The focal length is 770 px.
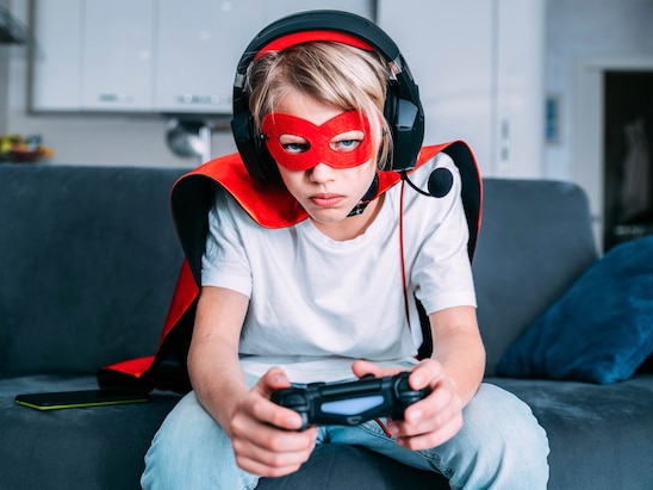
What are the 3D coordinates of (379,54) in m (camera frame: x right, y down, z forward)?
(0.07, -0.26, 1.07)

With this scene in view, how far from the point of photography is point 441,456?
3.32 feet

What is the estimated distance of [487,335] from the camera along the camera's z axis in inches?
71.4

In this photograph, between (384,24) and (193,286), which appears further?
(384,24)

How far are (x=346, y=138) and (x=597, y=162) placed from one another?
5631 mm

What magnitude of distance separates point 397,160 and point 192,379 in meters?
0.42

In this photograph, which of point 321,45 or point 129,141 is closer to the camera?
point 321,45

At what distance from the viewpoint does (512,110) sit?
4016 mm

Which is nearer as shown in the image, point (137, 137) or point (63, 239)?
point (63, 239)

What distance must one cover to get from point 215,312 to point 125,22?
11.2 ft

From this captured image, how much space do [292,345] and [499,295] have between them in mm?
786

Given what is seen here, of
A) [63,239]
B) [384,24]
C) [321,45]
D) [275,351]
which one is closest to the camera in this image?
[321,45]

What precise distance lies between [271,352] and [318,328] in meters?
0.09

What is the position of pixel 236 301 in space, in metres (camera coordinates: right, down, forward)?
(-0.14, 0.09, 1.18)

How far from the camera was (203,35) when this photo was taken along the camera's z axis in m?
4.18

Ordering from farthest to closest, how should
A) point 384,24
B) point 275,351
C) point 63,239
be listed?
point 384,24
point 63,239
point 275,351

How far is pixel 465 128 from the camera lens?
158 inches

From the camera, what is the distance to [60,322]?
5.76 feet

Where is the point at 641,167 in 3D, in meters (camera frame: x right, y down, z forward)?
(3.04, -0.75, 7.49)

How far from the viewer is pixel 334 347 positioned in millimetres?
1223

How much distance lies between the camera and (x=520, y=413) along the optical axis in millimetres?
1006

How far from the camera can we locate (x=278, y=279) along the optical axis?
122 centimetres

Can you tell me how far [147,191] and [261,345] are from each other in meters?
0.75
